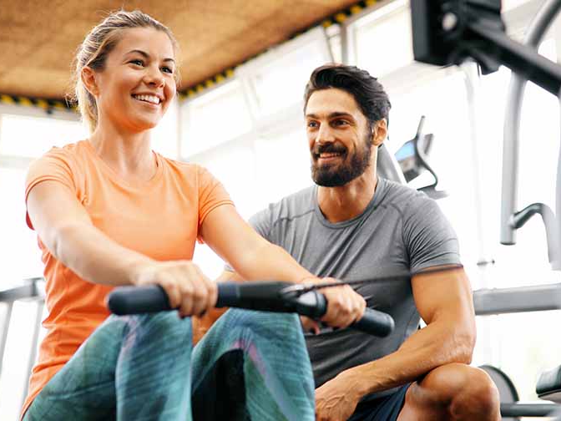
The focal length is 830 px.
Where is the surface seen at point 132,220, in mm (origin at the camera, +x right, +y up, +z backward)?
(-257, -18, -1440)

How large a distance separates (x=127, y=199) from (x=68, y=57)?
5.20 metres

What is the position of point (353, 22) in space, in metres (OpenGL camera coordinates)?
(0.51, 1.31, -5.79)

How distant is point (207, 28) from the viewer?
6009 millimetres

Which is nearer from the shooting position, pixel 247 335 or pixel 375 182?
pixel 247 335

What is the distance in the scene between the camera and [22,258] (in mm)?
6752

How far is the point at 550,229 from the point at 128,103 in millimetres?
798

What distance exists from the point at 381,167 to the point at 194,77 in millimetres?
4748

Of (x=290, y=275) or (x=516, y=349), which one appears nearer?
(x=290, y=275)

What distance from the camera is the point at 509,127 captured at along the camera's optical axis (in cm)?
148

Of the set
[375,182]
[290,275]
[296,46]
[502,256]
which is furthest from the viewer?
[296,46]

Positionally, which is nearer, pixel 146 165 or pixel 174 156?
pixel 146 165

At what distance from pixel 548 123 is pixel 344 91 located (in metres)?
2.10

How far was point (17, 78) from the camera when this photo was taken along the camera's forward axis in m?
6.80

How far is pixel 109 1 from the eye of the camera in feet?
18.0

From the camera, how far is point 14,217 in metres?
6.86

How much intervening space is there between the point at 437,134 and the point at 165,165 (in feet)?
11.4

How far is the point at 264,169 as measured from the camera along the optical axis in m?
6.56

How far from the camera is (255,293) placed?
1020mm

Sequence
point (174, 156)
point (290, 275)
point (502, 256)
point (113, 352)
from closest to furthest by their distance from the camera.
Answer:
1. point (113, 352)
2. point (290, 275)
3. point (502, 256)
4. point (174, 156)

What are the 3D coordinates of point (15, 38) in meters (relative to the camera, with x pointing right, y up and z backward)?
(-1.90, 1.24, -5.97)

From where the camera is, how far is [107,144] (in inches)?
60.2

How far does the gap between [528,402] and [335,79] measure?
1.04 m
